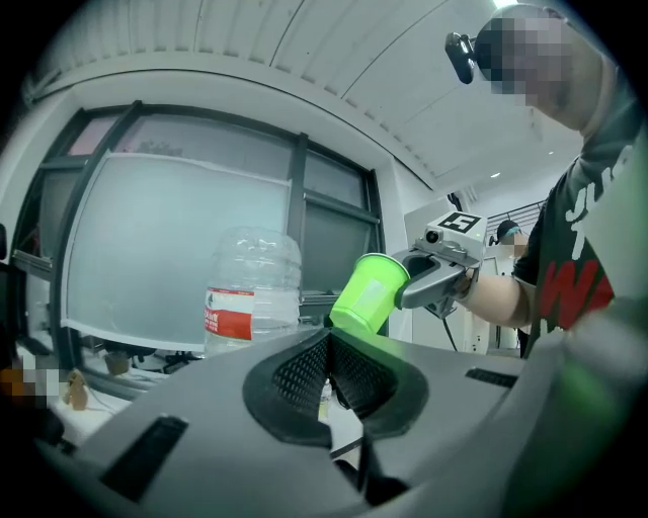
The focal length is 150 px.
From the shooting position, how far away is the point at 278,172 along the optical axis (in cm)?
114.0

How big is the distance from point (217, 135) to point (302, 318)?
5.282 feet

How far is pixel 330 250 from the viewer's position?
4.416ft

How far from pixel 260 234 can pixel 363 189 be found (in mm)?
1698

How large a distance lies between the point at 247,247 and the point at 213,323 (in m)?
0.18

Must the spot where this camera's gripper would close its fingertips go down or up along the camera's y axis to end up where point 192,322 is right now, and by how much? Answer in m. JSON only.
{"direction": "down", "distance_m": 0.335}

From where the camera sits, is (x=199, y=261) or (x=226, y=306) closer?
(x=226, y=306)

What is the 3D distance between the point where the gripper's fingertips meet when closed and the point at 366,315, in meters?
0.04

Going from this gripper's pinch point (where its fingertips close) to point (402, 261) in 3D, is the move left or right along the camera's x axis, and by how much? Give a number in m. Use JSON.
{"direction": "right", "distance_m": 0.100}

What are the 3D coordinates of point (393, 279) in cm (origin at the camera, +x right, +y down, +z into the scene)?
(7.1, 2.5, 15.1)

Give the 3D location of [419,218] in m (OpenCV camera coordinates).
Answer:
(0.810, -0.329, 1.172)

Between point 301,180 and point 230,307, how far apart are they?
3.601ft

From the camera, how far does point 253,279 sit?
0.30m

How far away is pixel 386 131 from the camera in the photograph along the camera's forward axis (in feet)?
4.54

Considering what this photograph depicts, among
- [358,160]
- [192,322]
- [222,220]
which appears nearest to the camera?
[192,322]

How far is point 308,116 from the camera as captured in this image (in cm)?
105.1

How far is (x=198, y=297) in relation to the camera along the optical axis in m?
0.74

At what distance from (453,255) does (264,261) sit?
346mm

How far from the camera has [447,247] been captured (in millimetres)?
183

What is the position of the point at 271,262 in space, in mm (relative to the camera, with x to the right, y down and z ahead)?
(-121, 14, 335)

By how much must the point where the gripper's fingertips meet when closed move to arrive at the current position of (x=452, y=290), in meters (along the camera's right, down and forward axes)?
(0.159, -0.008, 0.055)

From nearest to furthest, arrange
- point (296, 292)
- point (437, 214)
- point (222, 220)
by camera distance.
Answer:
point (296, 292)
point (222, 220)
point (437, 214)

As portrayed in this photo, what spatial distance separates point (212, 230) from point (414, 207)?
6.137ft

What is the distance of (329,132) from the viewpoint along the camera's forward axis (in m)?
1.21

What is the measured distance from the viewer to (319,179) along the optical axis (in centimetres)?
139.8

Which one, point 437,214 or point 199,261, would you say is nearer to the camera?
point 199,261

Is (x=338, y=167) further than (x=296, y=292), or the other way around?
(x=338, y=167)
